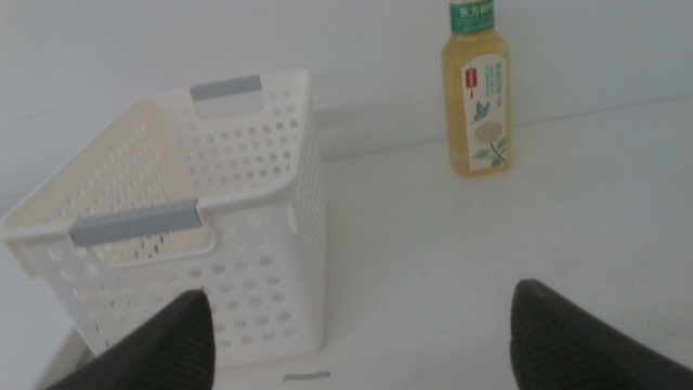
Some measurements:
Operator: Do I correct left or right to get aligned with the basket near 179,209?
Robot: left
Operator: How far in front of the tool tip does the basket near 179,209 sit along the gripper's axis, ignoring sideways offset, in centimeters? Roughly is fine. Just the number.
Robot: 14
